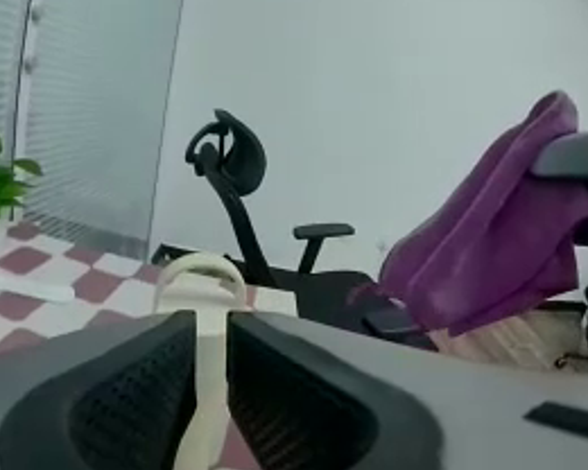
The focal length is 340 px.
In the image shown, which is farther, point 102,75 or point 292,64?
point 292,64

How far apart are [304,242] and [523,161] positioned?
70.40 inches

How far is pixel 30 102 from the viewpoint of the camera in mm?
559

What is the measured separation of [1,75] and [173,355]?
71.7 cm

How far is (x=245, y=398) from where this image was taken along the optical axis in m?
0.110

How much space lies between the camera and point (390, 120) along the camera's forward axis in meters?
1.823

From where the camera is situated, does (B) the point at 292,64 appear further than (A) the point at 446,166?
No

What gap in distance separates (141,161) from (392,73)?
139.5cm

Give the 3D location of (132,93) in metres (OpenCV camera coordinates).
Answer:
(-0.599, -0.516, 1.099)

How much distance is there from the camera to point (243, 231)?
2.294 feet

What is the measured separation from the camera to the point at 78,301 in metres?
0.431

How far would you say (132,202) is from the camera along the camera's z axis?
4.561 ft

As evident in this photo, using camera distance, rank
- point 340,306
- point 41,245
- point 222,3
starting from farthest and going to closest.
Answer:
point 222,3
point 340,306
point 41,245

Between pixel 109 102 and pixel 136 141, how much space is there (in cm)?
34.0

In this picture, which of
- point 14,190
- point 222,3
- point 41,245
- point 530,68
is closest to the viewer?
point 14,190

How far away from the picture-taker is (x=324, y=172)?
1.862 m

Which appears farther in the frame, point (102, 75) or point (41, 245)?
point (102, 75)

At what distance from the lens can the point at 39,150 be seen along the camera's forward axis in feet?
2.116

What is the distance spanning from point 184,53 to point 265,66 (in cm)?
43.6

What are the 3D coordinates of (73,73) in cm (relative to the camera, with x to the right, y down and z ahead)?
(-56.5, -40.1, 69.0)

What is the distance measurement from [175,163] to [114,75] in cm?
78.0

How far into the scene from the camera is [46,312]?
386 millimetres

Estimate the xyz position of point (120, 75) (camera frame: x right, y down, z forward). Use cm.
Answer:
(-58.2, -53.0, 97.0)
